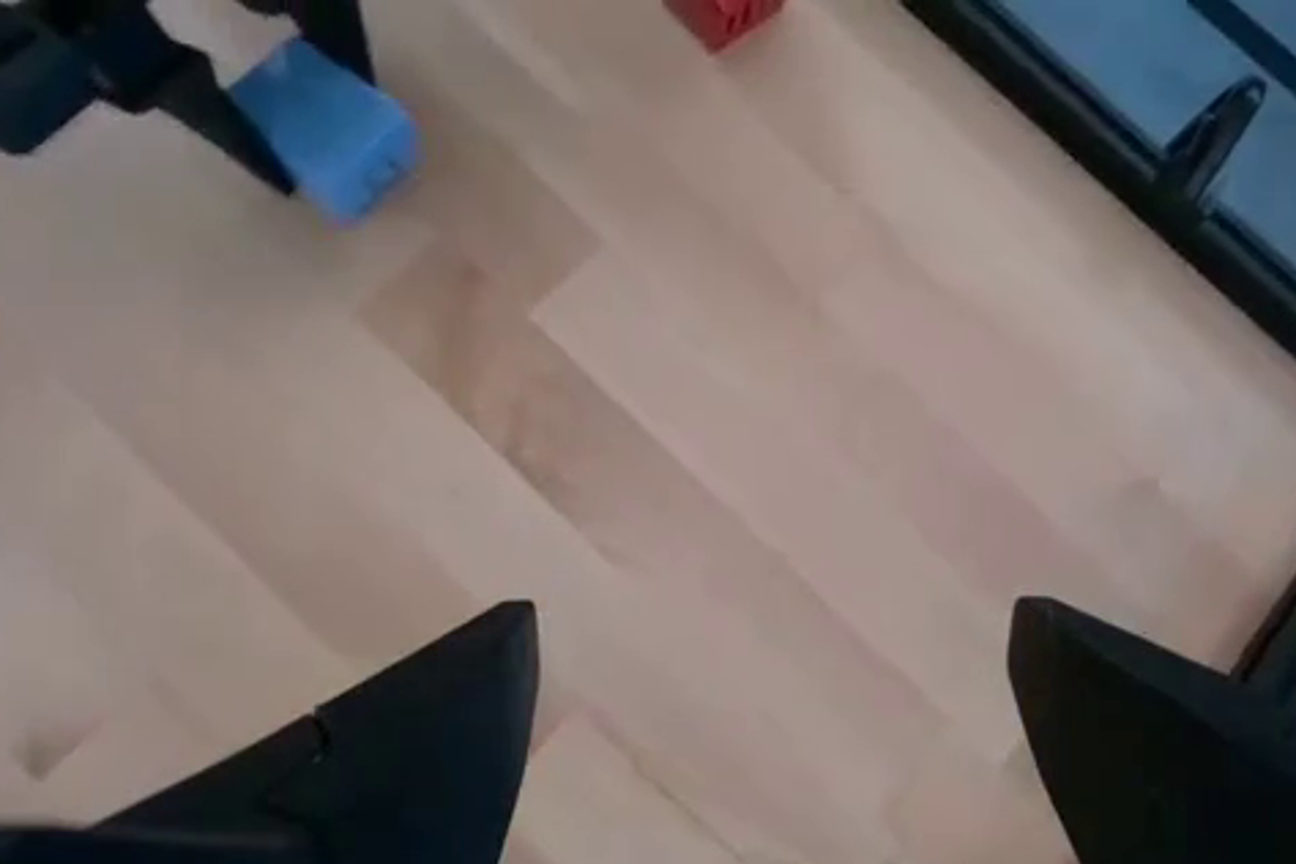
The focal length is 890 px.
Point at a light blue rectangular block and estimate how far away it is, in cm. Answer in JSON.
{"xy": [343, 138], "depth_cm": 33.4}
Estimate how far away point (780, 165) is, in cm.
39.2
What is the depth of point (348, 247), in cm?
35.4
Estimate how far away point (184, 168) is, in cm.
35.1
